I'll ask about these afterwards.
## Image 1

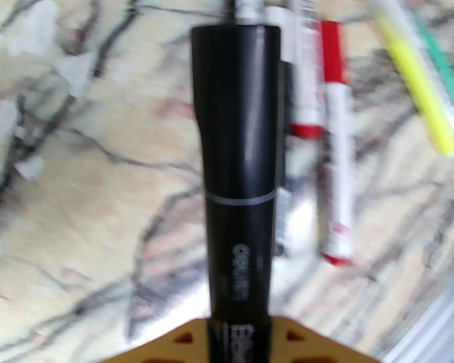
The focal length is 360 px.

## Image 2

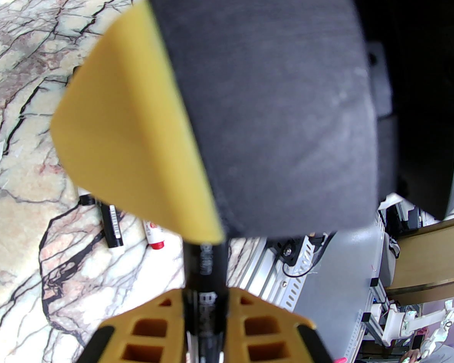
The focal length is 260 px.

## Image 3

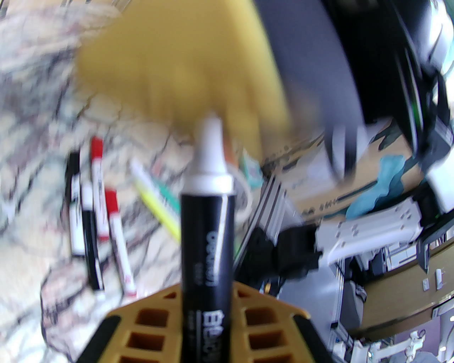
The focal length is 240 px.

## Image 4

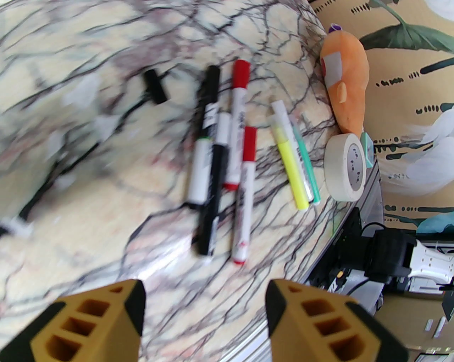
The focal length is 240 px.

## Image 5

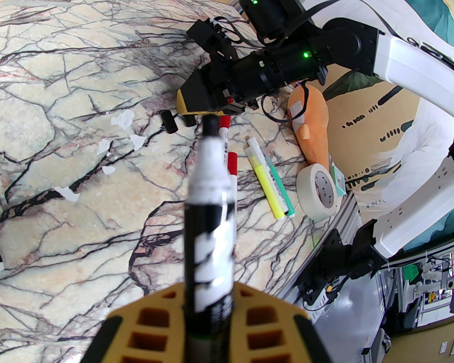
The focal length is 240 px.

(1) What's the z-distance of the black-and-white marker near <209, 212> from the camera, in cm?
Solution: 5.8 centimeters
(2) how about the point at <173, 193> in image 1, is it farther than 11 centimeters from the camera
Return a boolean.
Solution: true
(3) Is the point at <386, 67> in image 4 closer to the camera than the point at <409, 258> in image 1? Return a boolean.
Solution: false
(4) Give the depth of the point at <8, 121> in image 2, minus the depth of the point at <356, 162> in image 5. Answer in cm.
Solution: -43.0 centimeters
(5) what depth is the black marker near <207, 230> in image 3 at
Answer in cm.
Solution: 5.5 centimeters
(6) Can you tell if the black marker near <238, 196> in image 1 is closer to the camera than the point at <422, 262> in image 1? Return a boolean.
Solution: true
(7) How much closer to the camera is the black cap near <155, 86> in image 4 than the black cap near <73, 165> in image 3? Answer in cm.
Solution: 8.2 centimeters
